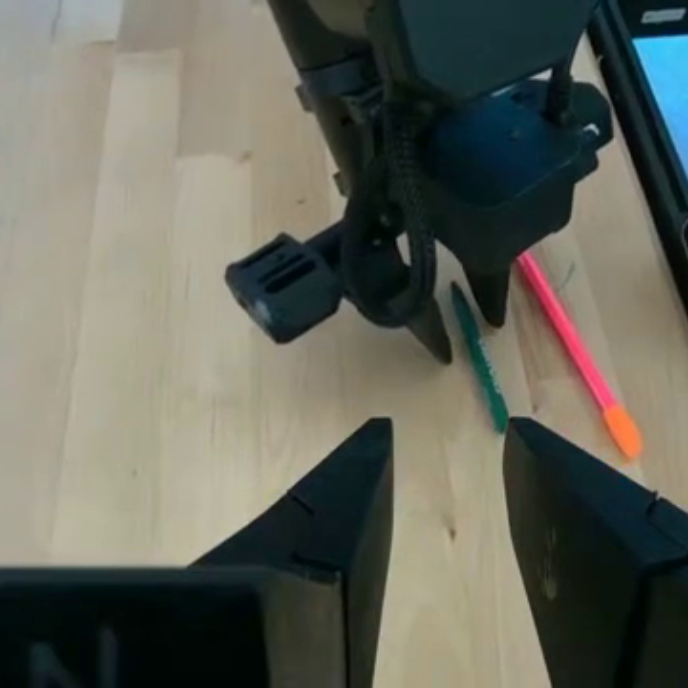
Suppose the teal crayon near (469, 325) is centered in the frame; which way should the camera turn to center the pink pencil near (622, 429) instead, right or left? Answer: right
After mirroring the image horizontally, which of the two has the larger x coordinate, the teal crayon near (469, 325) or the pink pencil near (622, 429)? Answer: the teal crayon
